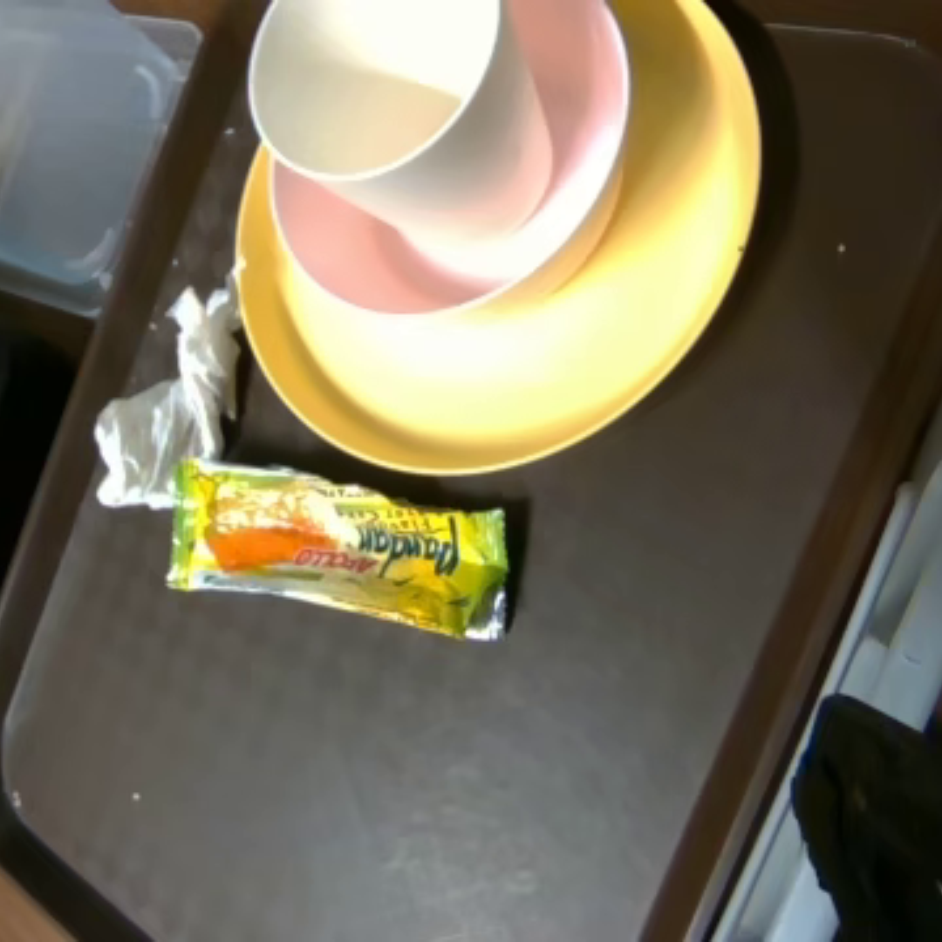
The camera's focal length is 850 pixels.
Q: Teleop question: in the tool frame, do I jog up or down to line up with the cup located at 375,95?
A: up
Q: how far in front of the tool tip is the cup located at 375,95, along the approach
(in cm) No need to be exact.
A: 18 centimeters
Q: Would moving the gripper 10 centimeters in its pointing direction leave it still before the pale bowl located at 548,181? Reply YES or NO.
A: YES
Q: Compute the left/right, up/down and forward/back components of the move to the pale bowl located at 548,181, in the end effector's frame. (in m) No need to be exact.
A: right: 0.05 meters, up: 0.04 meters, forward: 0.19 meters
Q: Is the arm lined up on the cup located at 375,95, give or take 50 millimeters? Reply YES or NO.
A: NO
